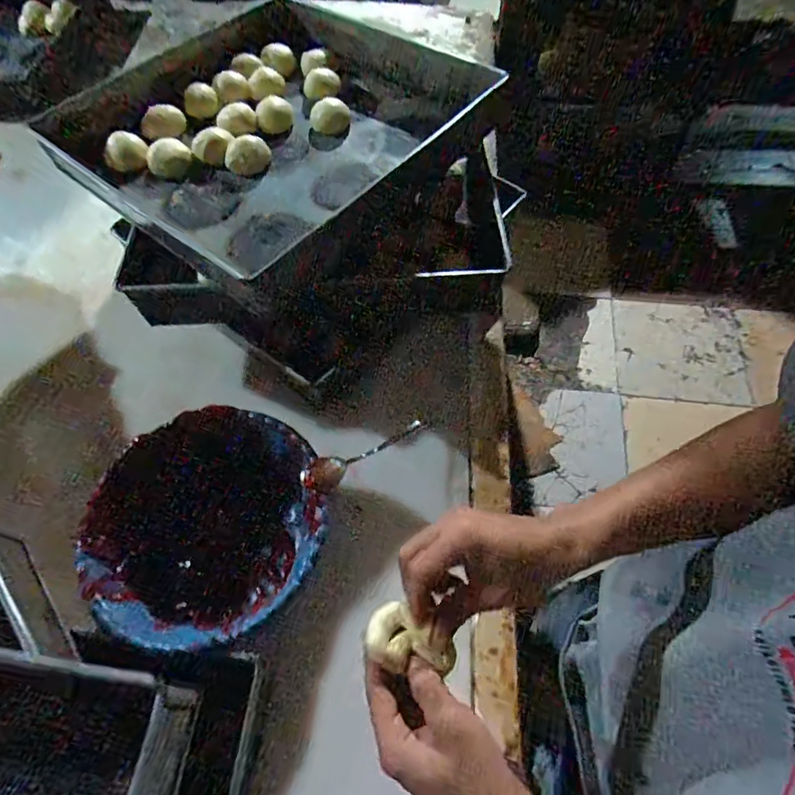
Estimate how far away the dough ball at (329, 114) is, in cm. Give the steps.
Edge pixels: (309, 116), (350, 116)
Actual size ≈ 5.2 cm
Size in pixels = 350 - 309 = 41 px
Focal length ≈ 500 px
Depth = focal length × actual size / size in pixels = 500 × 5.2 / 41 = 63.4 cm
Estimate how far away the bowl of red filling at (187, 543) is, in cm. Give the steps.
Edge pixels: (78, 528), (325, 528)
Actual size ≈ 23.4 cm
Size in pixels = 325 - 78 = 247 px
Depth = focal length × actual size / size in pixels = 500 × 23.4 / 247 = 47.4 cm
